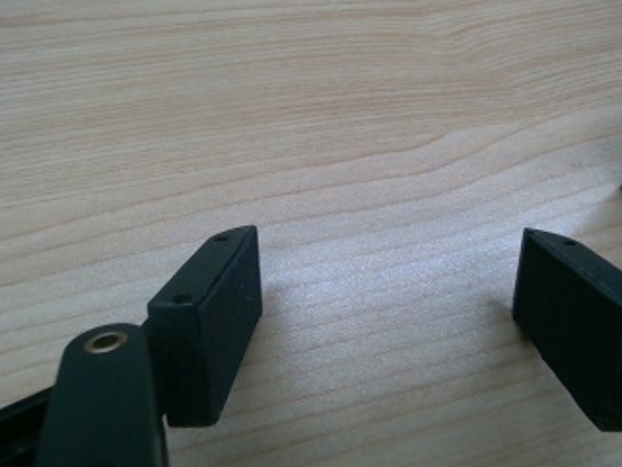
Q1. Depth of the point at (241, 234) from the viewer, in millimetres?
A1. 89 millimetres

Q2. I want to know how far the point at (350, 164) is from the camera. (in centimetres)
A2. 13.0 centimetres

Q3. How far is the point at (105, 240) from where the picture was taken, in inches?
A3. 4.9 inches

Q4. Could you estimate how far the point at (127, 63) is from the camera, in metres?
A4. 0.160 metres

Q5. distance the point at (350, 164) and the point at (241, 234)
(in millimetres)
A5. 54 millimetres

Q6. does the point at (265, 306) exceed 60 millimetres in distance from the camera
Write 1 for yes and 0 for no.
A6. 1

